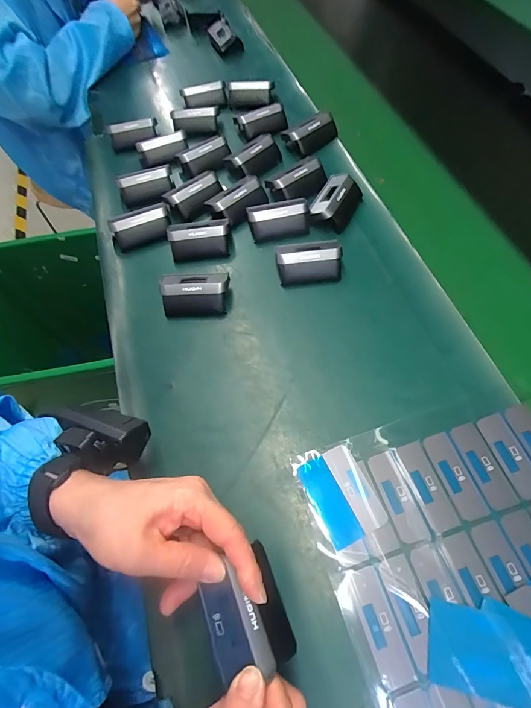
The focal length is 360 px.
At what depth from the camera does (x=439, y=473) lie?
0.31m

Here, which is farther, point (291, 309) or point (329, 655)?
point (291, 309)

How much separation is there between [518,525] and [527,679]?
0.316 feet

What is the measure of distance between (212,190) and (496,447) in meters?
0.43

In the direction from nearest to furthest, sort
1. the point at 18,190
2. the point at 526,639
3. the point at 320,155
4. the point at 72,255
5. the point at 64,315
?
the point at 526,639, the point at 320,155, the point at 72,255, the point at 64,315, the point at 18,190

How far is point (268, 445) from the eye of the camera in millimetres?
329

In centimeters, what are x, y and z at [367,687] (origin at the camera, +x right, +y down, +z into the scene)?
(6.9, 22.8, 24.8)

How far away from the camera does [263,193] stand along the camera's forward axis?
1.503 feet

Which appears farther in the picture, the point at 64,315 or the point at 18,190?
the point at 18,190

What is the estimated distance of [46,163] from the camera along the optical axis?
83.9 centimetres

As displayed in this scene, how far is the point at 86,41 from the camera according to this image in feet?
2.18

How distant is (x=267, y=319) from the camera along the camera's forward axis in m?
0.40

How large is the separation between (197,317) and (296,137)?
0.30 metres

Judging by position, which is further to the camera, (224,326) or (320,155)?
(320,155)

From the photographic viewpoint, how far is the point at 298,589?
0.28 meters

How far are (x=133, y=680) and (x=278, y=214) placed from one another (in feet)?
1.65

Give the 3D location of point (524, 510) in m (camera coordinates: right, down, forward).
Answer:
(0.207, 0.125, 0.290)

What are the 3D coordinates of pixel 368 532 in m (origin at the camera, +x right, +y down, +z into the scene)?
(0.083, 0.143, 0.291)

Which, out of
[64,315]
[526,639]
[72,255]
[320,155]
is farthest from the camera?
[64,315]

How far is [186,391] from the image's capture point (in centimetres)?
35.8

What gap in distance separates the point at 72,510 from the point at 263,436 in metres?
0.16

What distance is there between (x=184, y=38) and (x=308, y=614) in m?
0.93

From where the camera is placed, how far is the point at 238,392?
0.35 metres
